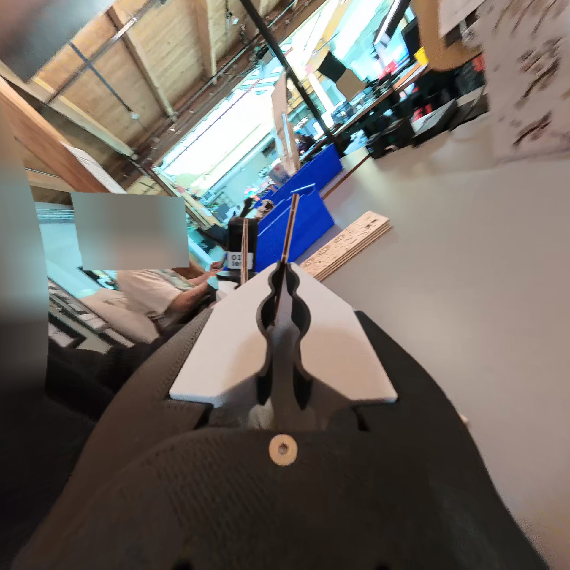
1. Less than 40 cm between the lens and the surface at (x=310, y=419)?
Yes.
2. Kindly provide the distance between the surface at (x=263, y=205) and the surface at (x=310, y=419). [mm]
1098 mm.
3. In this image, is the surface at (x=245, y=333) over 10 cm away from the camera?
No.
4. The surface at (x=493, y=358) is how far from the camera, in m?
0.158 m.
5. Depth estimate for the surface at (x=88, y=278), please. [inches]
161.3 in.
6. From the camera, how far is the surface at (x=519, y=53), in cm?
23.4 cm.
